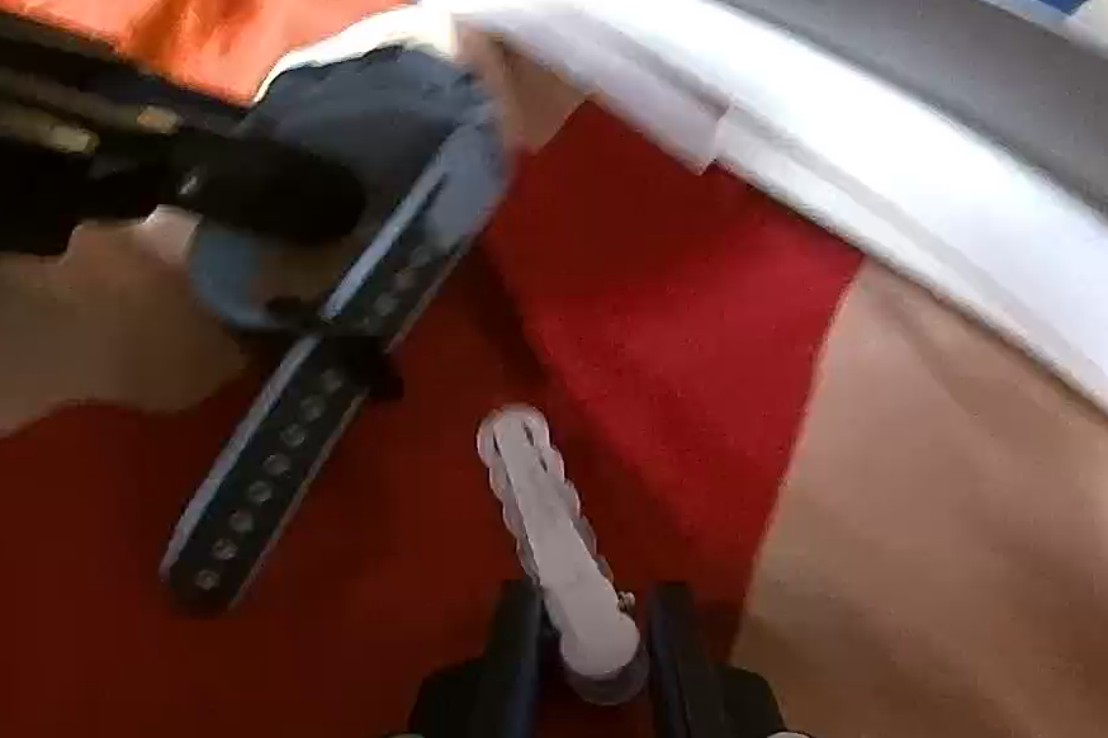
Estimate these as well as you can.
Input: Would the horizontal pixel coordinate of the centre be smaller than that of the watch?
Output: No.
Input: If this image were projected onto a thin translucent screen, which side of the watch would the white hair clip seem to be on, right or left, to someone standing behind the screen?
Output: Left.
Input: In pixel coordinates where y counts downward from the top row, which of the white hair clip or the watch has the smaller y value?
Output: The watch.
